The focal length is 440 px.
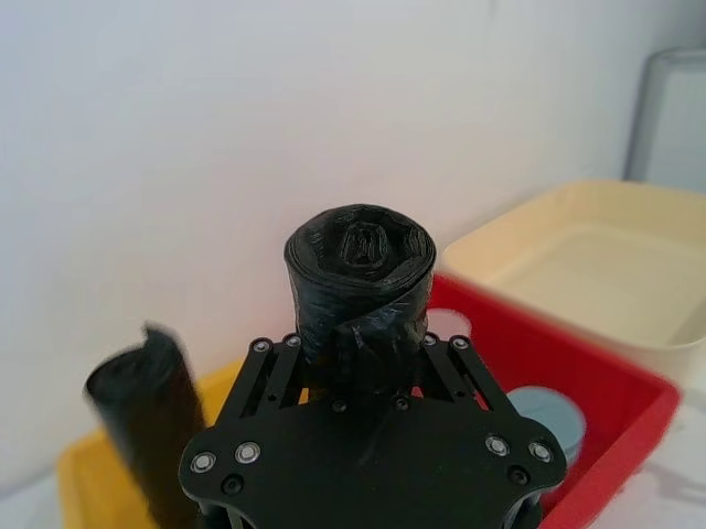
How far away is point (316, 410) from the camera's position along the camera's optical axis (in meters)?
0.111

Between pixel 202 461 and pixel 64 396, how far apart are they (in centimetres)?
33.7

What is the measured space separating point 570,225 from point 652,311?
20.5cm

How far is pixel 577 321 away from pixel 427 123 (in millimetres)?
273

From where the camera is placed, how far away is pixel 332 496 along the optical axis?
0.090 m

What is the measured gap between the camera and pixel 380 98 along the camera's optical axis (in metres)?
0.443

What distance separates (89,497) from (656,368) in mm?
411

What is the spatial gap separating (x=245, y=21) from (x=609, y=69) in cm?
59.6

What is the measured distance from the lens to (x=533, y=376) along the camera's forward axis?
0.375 m

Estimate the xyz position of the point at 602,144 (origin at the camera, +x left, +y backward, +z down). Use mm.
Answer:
(-426, -737, -213)

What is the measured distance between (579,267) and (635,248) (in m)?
0.096

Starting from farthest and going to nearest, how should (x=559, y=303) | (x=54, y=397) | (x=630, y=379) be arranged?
(x=559, y=303), (x=54, y=397), (x=630, y=379)

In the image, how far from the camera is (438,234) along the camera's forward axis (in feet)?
1.857

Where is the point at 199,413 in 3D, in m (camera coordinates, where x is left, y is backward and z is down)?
(0.084, -0.237, 0.079)

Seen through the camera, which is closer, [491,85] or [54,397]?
[54,397]

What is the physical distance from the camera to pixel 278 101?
382 mm

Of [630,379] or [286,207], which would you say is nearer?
[630,379]

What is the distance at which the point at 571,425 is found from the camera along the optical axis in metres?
0.254

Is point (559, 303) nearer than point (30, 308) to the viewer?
No

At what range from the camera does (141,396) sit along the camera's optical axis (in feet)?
0.664

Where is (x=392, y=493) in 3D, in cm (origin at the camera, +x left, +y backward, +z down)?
(-0.8, -9.0, 4.7)

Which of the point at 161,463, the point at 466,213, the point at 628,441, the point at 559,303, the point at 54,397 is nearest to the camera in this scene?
the point at 161,463

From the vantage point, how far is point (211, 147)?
1.183 ft
